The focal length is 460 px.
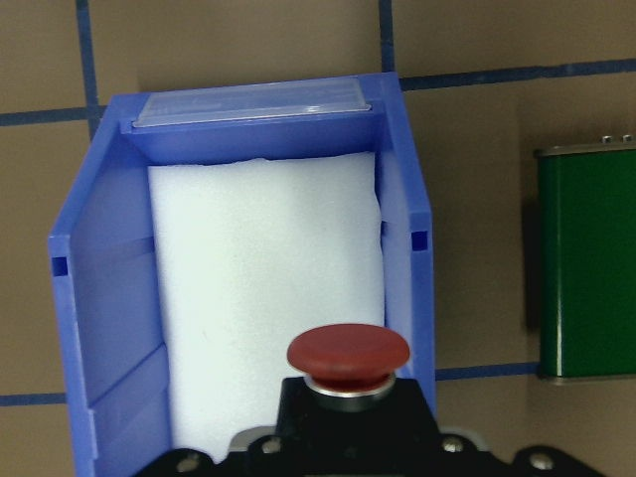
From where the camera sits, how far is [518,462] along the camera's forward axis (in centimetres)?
10.6

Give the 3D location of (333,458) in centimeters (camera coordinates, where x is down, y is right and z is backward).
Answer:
(5.4, 0.3, -11.4)

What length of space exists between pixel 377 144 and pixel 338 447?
0.243 meters

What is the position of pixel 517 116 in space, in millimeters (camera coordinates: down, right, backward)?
(-98, 156, -366)

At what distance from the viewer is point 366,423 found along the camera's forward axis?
127 mm

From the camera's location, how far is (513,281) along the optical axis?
380 mm

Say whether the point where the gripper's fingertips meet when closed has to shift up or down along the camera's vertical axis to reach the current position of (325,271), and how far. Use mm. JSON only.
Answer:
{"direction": "up", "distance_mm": 34}

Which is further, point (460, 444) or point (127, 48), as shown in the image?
point (127, 48)

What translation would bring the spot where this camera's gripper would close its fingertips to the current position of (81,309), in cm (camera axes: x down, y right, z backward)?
(-2.0, -14.3, -9.1)

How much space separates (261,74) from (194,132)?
0.293 feet

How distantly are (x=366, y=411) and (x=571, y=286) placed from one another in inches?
9.37

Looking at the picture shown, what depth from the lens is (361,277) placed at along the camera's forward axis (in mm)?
348

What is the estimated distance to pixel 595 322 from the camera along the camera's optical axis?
12.30 inches

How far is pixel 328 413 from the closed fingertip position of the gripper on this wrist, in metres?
0.032

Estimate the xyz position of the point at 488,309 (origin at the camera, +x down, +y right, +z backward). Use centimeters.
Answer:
(5.7, 13.9, -38.3)

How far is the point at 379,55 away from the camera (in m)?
0.363

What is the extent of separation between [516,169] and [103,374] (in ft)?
1.084

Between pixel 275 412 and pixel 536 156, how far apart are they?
26.8 cm

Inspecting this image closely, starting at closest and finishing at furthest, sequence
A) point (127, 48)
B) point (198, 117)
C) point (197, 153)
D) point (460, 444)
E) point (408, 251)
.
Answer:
point (460, 444) < point (408, 251) < point (198, 117) < point (197, 153) < point (127, 48)

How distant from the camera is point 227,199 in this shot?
0.345m

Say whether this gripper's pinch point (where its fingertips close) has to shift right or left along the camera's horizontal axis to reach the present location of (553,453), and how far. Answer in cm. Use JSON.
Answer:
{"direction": "right", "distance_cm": 4.1}

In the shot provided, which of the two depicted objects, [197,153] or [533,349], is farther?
[533,349]

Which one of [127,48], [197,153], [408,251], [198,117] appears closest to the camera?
[408,251]

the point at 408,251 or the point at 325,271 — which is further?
the point at 325,271

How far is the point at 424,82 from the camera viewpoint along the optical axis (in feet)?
1.196

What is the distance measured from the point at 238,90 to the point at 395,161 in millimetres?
127

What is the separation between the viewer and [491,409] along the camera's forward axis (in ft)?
1.286
